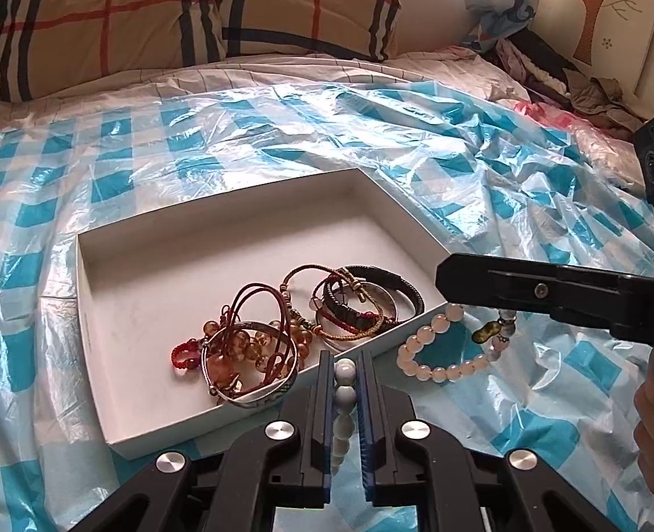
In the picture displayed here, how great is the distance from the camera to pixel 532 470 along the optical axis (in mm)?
58

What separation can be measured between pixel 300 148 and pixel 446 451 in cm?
45.2

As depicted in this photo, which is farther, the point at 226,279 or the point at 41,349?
the point at 226,279

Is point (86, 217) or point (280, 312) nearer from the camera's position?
point (280, 312)

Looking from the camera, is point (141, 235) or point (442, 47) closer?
point (141, 235)

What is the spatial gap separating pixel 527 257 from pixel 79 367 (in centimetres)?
42.0

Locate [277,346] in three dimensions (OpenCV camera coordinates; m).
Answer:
(-0.032, 0.051, 0.220)

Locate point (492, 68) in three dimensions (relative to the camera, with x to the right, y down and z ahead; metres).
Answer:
(0.577, -0.702, 1.004)

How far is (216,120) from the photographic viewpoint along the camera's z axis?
21.01 inches

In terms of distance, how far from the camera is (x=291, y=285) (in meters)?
0.287

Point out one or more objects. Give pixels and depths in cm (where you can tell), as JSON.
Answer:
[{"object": "plaid pillow", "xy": [193, 9], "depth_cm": 64.8}, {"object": "shallow white box", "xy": [95, 300], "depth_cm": 23.9}, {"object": "pale pink bead bracelet", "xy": [432, 358]}]

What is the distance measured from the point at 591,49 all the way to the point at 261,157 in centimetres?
156.8

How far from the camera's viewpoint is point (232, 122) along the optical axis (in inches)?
20.68

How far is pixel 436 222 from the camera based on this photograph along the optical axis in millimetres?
342

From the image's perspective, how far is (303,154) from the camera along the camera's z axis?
0.450 metres

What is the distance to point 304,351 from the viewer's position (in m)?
0.236

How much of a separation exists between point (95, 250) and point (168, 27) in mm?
691

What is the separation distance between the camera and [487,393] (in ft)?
0.761
